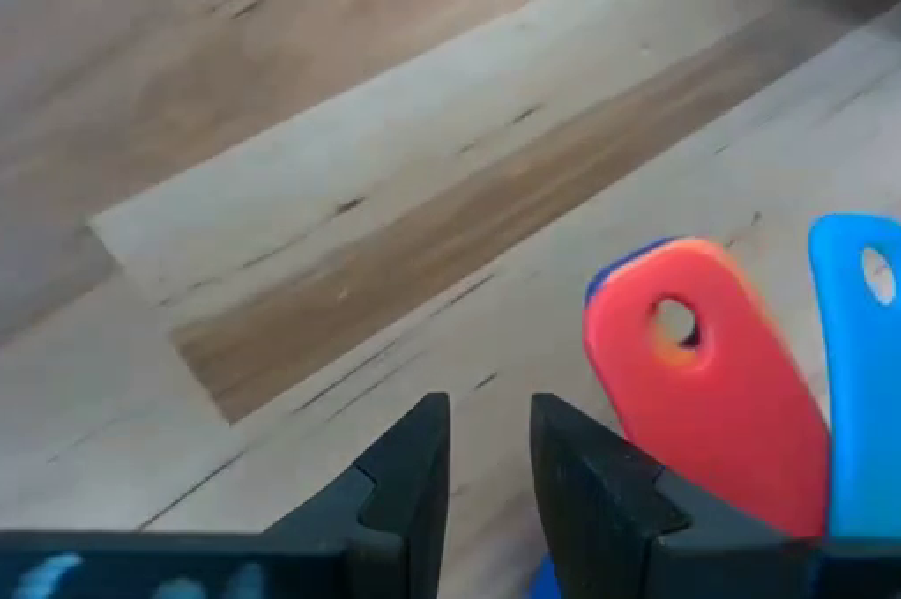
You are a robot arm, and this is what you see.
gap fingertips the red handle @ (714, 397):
3.9 cm
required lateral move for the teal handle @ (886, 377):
Right
